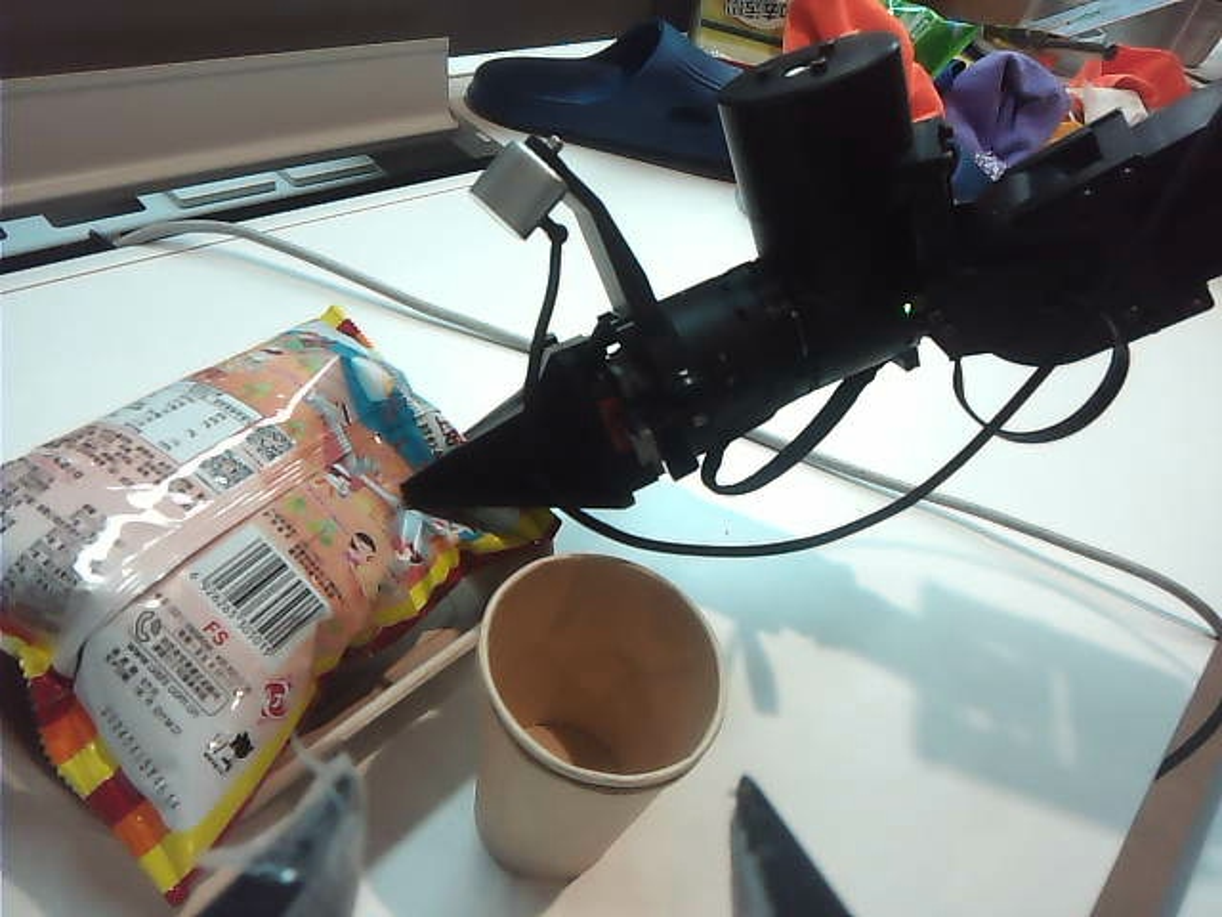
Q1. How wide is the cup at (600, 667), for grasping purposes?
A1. My estimate is 6.5 centimeters.

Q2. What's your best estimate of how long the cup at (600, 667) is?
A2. I'd guess 10.0 centimeters.

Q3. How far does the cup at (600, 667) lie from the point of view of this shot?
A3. It's roughly 30.6 centimeters from the lens.

